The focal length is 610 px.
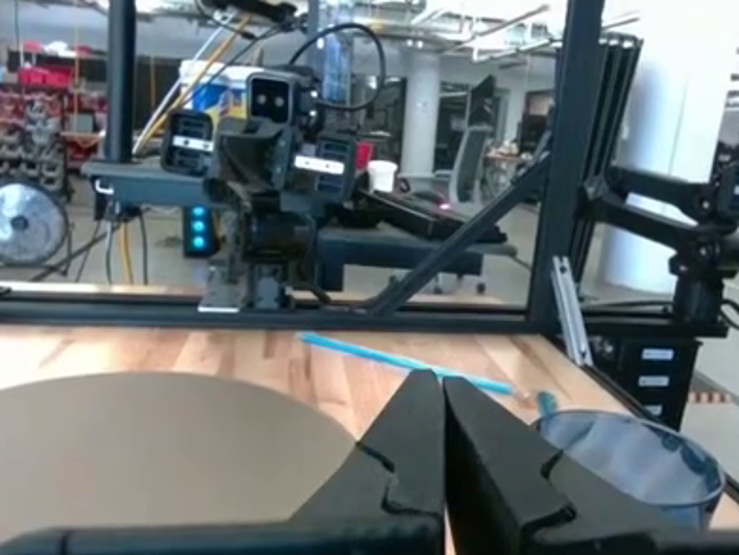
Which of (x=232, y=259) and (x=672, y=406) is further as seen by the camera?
(x=672, y=406)

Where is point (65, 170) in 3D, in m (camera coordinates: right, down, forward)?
(-1.574, -0.551, 3.220)

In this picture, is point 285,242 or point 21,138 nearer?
point 285,242

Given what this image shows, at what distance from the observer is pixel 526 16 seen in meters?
3.53

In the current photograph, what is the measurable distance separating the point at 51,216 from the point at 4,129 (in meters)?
0.79

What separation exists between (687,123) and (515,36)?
1094mm

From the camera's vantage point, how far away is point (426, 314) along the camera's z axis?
709mm

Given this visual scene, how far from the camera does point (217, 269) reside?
707 mm

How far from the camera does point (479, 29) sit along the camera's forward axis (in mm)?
3587

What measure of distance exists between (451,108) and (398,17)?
0.62 metres

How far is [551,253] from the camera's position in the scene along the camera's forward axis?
777mm

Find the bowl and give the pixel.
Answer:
[630,469]

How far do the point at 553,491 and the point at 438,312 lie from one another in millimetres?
679

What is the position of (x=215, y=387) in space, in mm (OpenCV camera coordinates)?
(-122, 88, 489)

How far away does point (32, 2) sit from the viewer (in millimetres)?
3445

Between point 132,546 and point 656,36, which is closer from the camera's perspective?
point 132,546

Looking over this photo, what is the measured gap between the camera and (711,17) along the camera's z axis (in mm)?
3169

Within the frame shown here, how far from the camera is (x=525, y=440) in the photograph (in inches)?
3.06
